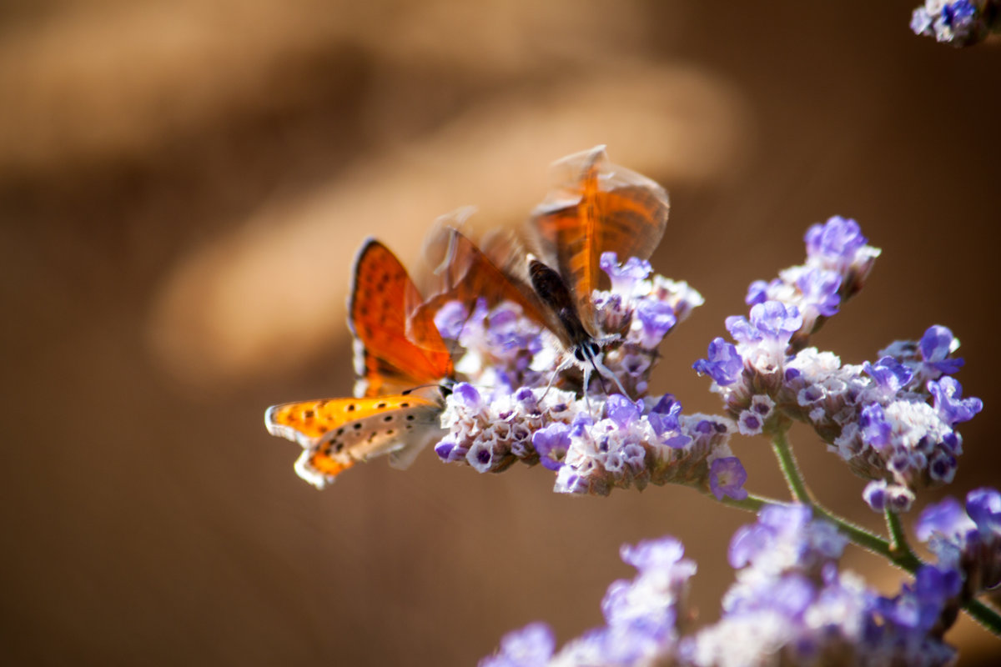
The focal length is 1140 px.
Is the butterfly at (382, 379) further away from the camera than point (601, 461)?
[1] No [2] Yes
[2] Yes
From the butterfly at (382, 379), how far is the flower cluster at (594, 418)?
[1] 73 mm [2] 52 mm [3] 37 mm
[3] 37 mm
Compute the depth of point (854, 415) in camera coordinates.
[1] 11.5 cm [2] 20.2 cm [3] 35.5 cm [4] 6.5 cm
[1] 11.5 cm
